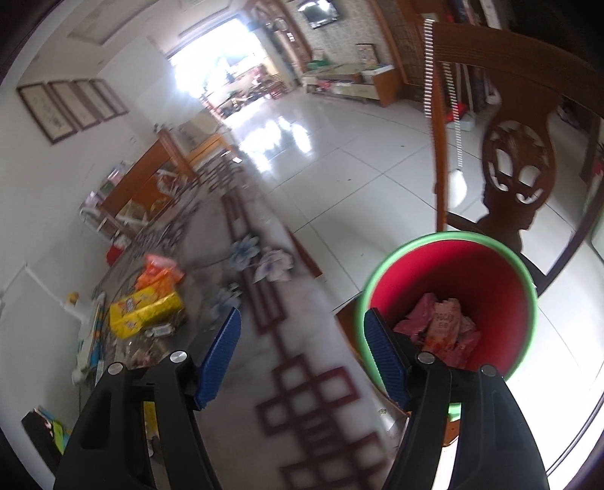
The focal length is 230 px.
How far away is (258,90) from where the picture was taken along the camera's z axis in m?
4.08

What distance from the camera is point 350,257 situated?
116.4 cm

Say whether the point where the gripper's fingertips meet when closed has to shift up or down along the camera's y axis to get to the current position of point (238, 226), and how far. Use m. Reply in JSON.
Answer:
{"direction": "up", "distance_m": 0.084}

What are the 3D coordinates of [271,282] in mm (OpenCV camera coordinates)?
(-37, 34, 283)

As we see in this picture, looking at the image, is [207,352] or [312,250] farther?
[312,250]

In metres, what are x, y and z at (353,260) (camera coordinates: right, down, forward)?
(0.257, 0.031, 1.147)

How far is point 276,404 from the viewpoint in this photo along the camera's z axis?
0.19 m

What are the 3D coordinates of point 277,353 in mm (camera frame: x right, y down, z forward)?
(-25, 103, 224)

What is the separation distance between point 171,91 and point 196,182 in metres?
3.34

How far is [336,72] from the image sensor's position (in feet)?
7.23

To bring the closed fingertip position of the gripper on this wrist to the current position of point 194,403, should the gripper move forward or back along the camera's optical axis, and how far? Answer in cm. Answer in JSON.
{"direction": "back", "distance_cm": 7.0}

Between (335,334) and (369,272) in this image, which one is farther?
(369,272)

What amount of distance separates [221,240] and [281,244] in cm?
12.9

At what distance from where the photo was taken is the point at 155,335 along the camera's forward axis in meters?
0.27

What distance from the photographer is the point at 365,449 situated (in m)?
0.13

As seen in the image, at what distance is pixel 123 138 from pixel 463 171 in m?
3.04

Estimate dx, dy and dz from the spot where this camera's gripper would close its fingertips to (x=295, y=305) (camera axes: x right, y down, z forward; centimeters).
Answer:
(-0.8, 2.0, 12.1)

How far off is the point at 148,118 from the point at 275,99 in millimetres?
2578

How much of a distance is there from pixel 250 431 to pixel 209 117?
365.6cm

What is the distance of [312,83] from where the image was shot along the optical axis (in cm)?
286.4

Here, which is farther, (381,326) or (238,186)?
(238,186)

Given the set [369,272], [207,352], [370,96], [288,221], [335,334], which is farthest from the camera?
[370,96]

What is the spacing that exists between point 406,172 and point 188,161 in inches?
49.19

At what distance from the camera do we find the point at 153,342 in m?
0.27

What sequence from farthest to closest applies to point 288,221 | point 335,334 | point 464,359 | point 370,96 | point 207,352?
1. point 370,96
2. point 288,221
3. point 464,359
4. point 335,334
5. point 207,352

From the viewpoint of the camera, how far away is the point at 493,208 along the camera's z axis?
1.174 feet

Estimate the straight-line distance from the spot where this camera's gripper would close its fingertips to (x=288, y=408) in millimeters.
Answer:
122
